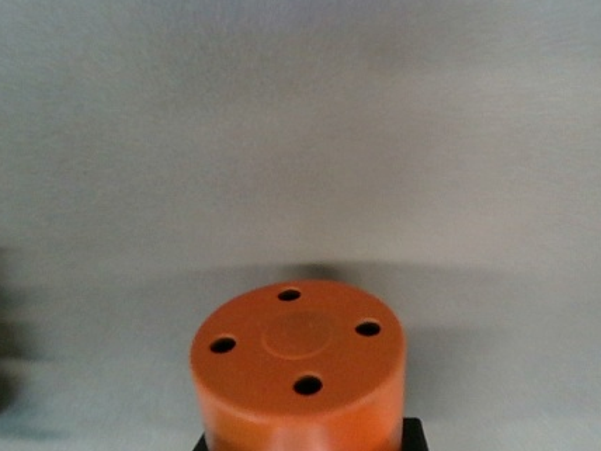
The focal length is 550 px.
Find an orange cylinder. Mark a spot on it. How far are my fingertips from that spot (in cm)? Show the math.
Where the fingertips would meet: pixel (315, 448), depth ≈ 16.4 cm
Orange cylinder: pixel (296, 363), depth ≈ 10.9 cm
Ahead = object depth − fingertip depth = 10.9 − 16.4 = -5.5 cm
Right of the fingertips ≈ 0.0 cm
Down from the fingertips ≈ -3.8 cm
Distance = √(ahead² + right² + down²) = √((-5.5)² + 0.0² + (-3.8)²) = 6.7 cm
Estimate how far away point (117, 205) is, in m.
0.137
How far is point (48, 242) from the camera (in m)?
0.143
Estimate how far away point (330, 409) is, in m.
0.100
